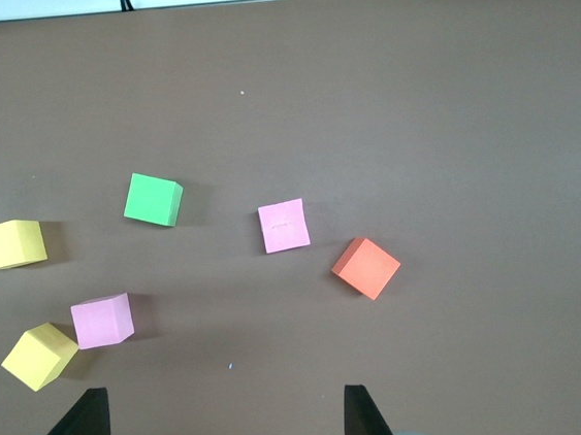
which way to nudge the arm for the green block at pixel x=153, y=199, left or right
left

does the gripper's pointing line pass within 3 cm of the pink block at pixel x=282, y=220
no

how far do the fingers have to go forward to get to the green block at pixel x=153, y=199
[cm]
38.6 cm

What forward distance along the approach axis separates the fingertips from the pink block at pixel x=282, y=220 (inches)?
14.9 in

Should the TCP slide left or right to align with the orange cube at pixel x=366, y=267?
right

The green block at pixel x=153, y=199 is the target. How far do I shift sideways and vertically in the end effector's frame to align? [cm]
12.0 cm left, 8.1 cm up

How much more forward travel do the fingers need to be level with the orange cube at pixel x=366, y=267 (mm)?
367 mm

